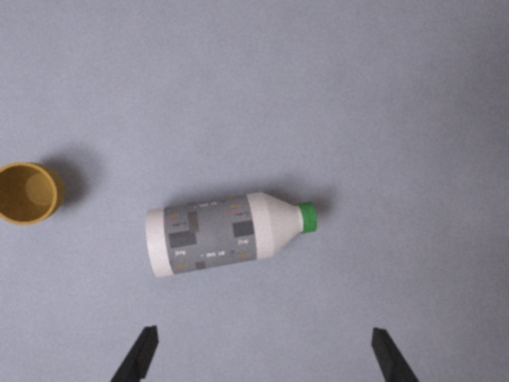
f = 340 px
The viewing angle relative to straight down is 10 degrees.
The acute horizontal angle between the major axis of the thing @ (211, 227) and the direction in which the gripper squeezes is 8 degrees.
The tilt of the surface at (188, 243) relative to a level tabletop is 4 degrees.
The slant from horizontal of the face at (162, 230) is 31 degrees.
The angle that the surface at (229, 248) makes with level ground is 16 degrees.
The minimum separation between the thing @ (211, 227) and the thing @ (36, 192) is 8 cm.
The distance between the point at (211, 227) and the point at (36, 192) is 18 cm.
